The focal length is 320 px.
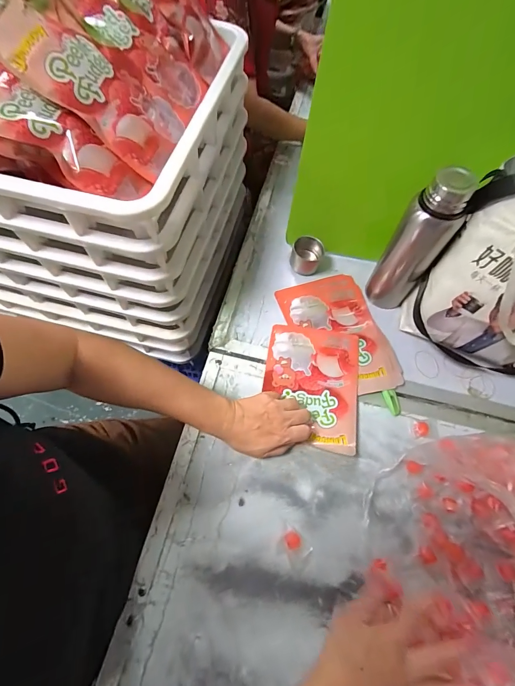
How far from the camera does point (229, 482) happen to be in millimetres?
475

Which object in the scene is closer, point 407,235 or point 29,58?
point 29,58

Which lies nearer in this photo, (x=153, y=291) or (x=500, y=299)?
(x=500, y=299)

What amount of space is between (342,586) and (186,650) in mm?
208

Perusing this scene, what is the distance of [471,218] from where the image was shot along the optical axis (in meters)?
0.440

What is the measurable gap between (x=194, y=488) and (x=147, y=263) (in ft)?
1.114

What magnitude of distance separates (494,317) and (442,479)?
0.253 meters

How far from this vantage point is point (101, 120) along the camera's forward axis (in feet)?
1.303

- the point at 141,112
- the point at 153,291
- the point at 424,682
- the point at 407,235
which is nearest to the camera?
the point at 424,682

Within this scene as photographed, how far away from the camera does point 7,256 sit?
1.741 feet

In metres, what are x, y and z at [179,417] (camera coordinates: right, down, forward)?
(-0.104, 0.098, 0.424)

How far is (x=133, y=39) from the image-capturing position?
445 millimetres

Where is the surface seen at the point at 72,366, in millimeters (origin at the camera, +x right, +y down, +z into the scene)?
(-200, 25, 346)

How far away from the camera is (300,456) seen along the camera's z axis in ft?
1.617

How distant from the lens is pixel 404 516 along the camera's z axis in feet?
1.515

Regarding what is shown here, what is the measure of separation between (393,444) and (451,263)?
292mm

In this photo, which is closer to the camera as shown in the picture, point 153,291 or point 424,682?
point 424,682

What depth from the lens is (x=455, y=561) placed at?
423 millimetres

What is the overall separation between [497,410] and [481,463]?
0.137m

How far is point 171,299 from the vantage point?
1.739ft

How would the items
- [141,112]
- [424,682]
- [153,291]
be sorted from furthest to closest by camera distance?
[153,291], [141,112], [424,682]

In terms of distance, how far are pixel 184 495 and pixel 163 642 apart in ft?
0.529

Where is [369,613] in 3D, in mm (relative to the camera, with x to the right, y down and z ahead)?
(126, 305, 360)
